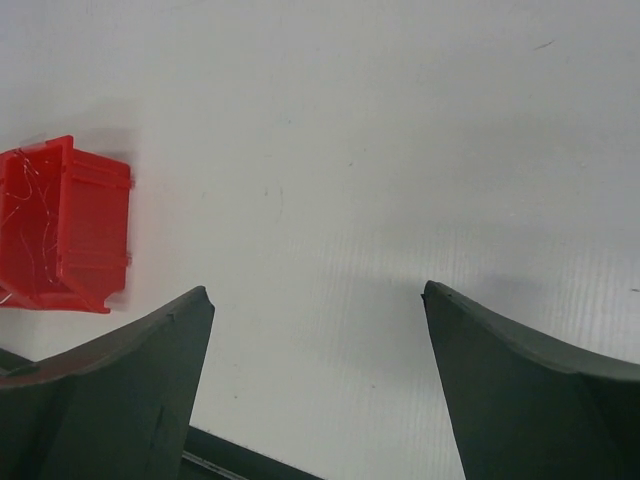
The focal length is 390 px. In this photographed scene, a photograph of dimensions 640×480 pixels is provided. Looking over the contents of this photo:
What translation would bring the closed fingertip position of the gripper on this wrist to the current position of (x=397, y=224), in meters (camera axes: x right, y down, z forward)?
(0.061, -0.034, 0.156)

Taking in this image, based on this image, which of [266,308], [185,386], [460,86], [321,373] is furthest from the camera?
[266,308]

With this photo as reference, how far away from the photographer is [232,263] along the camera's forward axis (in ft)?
1.226

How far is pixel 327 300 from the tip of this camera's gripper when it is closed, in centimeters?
17.9

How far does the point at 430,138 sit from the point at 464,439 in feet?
0.778

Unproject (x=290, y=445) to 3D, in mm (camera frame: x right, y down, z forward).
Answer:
(-26, 170, 329)

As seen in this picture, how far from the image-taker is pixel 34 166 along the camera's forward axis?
0.424m

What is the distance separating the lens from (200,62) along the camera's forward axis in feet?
1.374

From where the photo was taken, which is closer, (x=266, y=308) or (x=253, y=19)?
(x=266, y=308)

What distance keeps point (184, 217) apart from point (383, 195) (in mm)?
215

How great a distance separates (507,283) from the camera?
26.6 cm

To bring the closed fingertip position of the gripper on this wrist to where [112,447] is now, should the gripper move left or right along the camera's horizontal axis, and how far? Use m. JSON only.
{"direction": "left", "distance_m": 0.041}

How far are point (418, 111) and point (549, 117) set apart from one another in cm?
9.1

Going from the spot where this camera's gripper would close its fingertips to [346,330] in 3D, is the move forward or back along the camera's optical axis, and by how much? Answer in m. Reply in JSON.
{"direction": "forward", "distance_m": 0.167}

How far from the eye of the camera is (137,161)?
0.449 m

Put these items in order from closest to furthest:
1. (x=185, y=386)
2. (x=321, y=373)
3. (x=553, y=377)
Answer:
(x=553, y=377) → (x=185, y=386) → (x=321, y=373)

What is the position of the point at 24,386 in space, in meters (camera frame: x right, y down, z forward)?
(-0.044, 0.021, 0.058)

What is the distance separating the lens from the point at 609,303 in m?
0.240

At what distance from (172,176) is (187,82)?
4.13 inches

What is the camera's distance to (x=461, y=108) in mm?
291

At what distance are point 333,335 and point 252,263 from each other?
103 millimetres

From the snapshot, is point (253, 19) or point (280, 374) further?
point (253, 19)

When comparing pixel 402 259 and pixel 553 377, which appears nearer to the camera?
pixel 553 377

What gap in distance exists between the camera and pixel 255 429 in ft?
1.137

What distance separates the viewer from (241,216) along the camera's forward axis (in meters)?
0.374

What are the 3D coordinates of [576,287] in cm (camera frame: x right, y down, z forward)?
(16.4, 2.7, 24.8)

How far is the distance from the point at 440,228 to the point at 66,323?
0.464 m
